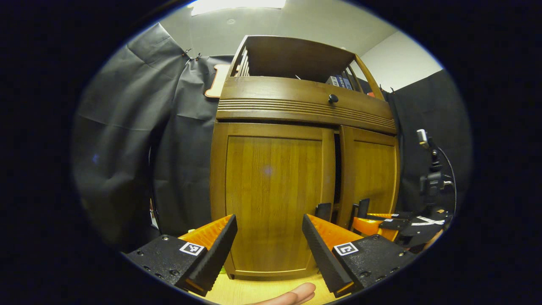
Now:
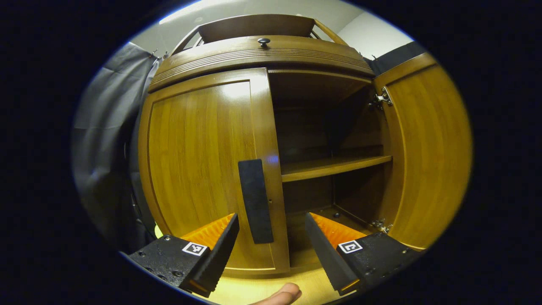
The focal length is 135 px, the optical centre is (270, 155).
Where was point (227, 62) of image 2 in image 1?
[303, 115]
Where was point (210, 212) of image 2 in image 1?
[280, 233]
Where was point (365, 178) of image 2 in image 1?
hidden
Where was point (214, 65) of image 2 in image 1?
[292, 116]
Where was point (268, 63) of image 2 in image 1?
[334, 124]
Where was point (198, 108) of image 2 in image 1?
[282, 157]
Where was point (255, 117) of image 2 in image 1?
[325, 174]
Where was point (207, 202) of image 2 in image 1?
[280, 227]
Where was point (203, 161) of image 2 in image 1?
[284, 199]
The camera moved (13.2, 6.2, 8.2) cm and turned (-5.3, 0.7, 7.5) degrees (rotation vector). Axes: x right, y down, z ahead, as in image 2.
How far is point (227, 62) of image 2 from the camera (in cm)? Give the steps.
Match in image 1: (303, 115)
Lens distortion: too large to triangulate
Depth by eye: about 17.8 cm
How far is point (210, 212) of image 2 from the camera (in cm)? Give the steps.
Match in image 1: (280, 233)
Lens distortion: too large to triangulate
Depth by eye: about 17.6 cm
